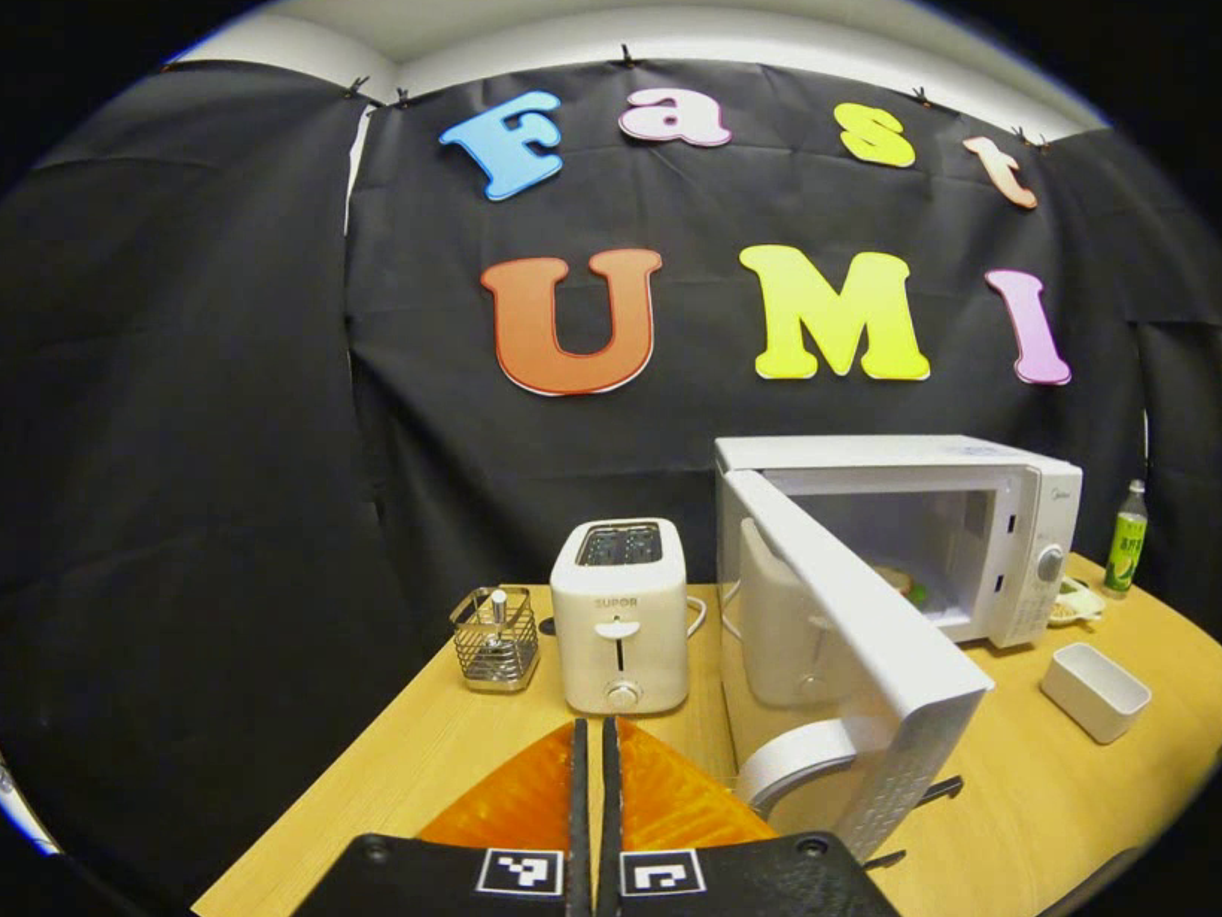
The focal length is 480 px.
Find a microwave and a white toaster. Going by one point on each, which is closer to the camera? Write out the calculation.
Microwave: at (893, 534), depth ≈ 52.9 cm
White toaster: at (616, 579), depth ≈ 38.3 cm
Compare the depths: 38.3 < 52.9
Closer: white toaster
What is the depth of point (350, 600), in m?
0.71
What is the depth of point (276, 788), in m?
0.54
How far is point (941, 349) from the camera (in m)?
0.68
